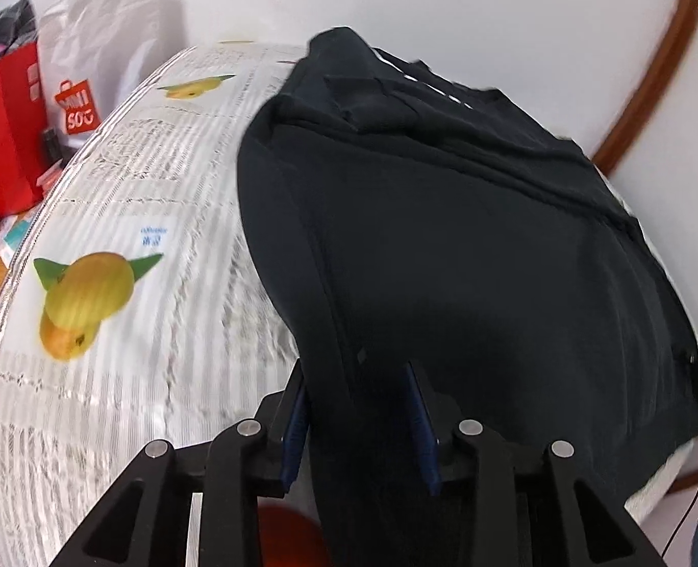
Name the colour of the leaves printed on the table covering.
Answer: Green
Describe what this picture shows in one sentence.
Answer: A dark garment lies on a table with a pale, fruit-patterned covering, with black gripper parts in the foreground and bags at the upper left.
the depth at the spot at <225, 263>? A rough figure will do.
Answer: 15 cm
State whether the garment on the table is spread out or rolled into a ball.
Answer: It is spread out across the table, with some folds near the far end.
